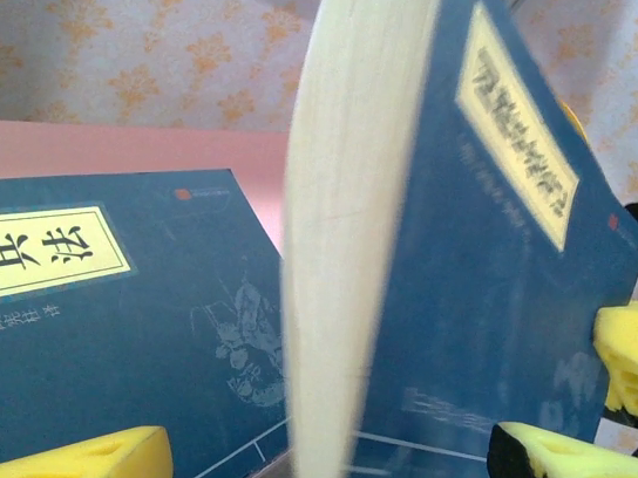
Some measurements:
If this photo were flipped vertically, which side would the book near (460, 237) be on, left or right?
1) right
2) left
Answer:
1
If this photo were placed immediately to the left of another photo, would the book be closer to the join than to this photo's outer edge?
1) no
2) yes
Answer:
2
